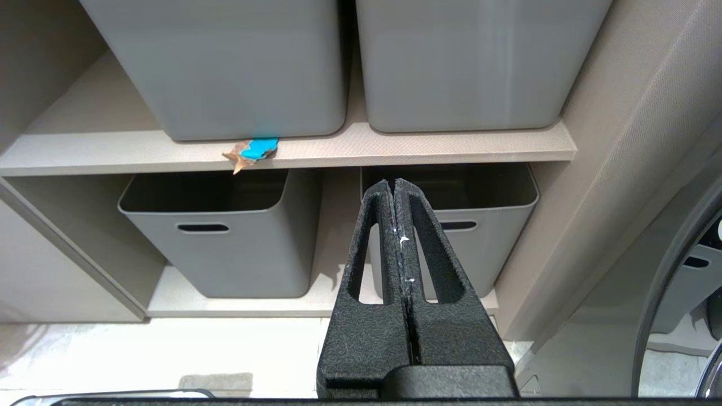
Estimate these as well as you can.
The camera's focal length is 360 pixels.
Q: In terms of depth, which comes first from the camera: the surface at (x=196, y=316) or the surface at (x=242, y=263)?
A: The surface at (x=242, y=263).
Q: Could you estimate how far the surface at (x=495, y=47) is from the camera?
A: 36.0 cm.
Q: Looking at this photo, what's the depth of the surface at (x=522, y=35)?
A: 35.1 cm.
Q: Estimate the camera's range to the surface at (x=76, y=259).
A: 59.2 cm.
